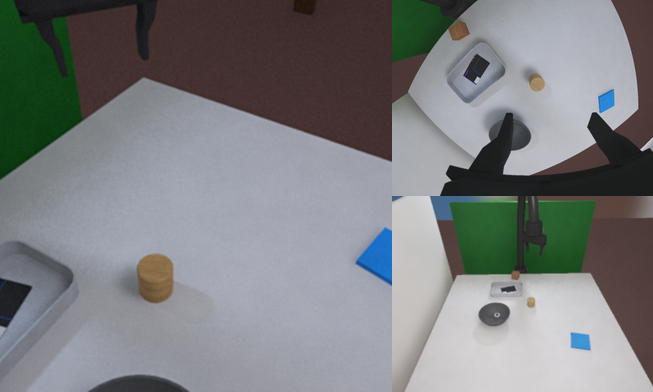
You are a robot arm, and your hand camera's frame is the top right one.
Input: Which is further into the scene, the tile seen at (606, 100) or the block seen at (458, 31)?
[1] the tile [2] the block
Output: [1]
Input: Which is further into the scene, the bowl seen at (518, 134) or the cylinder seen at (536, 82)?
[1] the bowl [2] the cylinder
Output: [1]
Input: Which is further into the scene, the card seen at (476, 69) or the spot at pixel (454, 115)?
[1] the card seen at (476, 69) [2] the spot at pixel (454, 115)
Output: [2]
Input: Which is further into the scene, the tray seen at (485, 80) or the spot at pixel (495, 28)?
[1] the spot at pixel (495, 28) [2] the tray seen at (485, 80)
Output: [2]
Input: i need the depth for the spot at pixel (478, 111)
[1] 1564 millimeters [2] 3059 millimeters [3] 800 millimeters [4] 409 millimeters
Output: [4]
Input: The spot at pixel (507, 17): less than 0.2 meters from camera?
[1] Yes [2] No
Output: [2]
